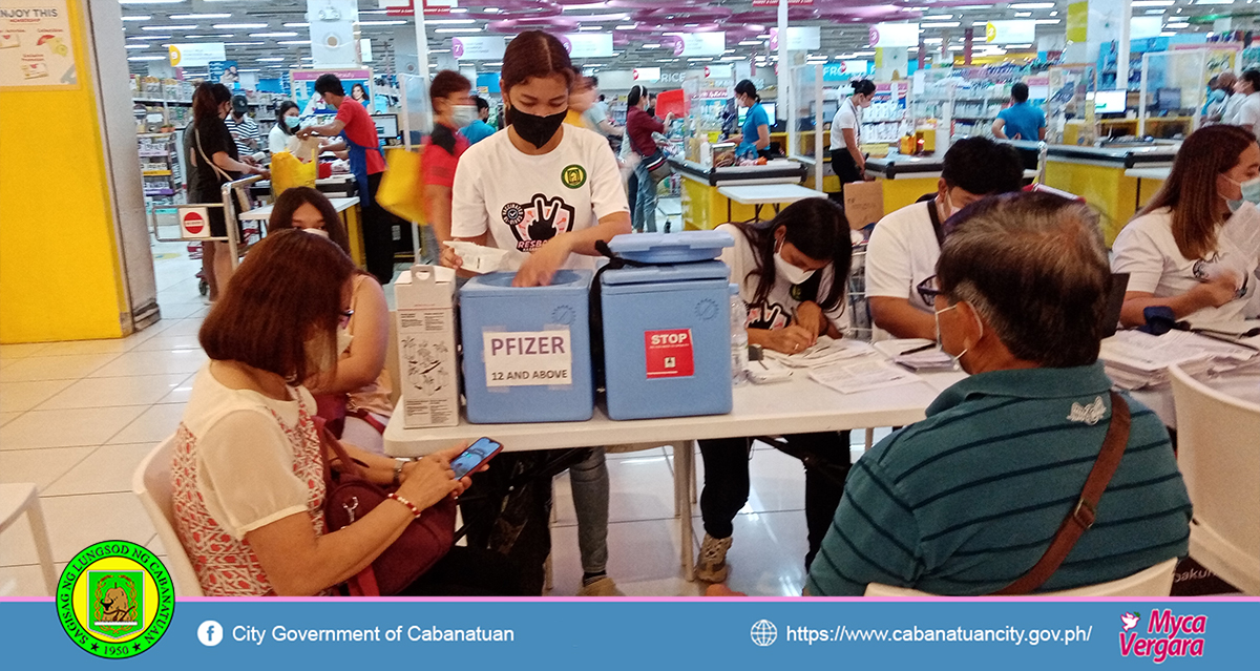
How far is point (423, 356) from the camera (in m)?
1.935
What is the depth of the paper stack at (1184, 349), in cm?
222.9
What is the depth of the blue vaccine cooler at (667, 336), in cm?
193.9
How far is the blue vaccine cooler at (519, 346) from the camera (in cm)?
193.5
